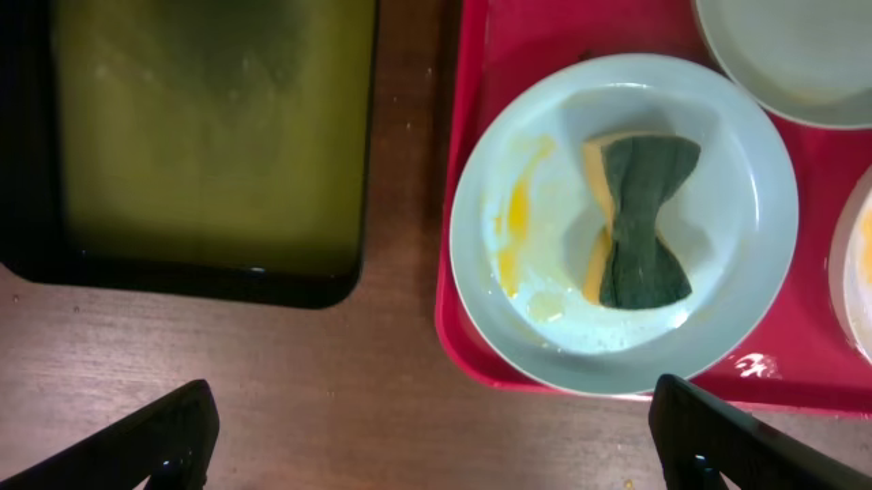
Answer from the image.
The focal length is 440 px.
1. Does the white plate at (594,349) fall inside the right half of the frame?
Yes
2. Scanning this image right to left, as in Arabic, would you reach the sponge before or after the centre?
Before
3. If only the sponge can be moved, which way, left or right, should it go in the camera image to line up with the gripper?
Left
